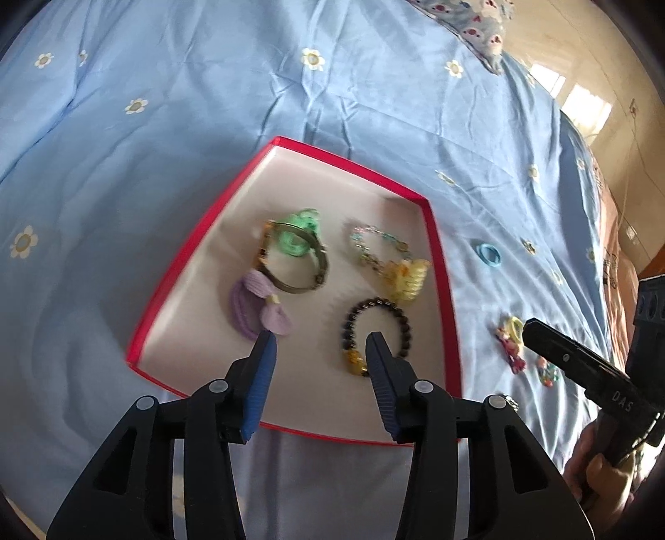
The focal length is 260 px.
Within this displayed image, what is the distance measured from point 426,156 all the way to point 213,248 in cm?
41.8

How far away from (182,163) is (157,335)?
0.22 meters

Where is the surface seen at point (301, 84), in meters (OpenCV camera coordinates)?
(-0.032, -0.320, 0.348)

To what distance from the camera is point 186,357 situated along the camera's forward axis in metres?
0.13

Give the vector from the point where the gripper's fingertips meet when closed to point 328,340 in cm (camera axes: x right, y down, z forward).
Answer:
(0.5, 1.2, 4.3)

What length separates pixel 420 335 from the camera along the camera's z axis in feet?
0.66

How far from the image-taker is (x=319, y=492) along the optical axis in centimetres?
11.0

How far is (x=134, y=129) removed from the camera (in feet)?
0.88

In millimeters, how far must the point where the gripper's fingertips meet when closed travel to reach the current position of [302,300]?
60

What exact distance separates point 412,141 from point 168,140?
0.41 m

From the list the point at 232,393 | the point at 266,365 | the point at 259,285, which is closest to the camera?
the point at 232,393

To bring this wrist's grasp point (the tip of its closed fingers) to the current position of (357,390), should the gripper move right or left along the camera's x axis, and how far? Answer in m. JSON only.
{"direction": "right", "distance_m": 0.025}

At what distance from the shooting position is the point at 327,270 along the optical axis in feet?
0.67

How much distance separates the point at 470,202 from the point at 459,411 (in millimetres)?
411

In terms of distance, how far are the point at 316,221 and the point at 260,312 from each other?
109 mm

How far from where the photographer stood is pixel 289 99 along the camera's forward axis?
0.36 m

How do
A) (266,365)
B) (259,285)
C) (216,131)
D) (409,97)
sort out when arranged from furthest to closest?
1. (409,97)
2. (216,131)
3. (259,285)
4. (266,365)

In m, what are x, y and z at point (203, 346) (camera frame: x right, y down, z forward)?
(-0.072, 0.045, 0.142)

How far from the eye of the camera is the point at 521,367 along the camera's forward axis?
0.20 m

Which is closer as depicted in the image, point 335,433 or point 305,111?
point 335,433

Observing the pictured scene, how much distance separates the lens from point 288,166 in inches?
11.09

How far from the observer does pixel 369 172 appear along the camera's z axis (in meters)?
0.29

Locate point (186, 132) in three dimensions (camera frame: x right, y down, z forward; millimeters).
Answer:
(-194, -204, 293)

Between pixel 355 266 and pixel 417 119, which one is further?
pixel 417 119

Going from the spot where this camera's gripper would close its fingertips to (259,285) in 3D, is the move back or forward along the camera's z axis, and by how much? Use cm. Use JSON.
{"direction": "forward", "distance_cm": 3.6}

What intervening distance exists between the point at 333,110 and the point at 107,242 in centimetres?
39.6

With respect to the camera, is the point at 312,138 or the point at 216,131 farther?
the point at 312,138
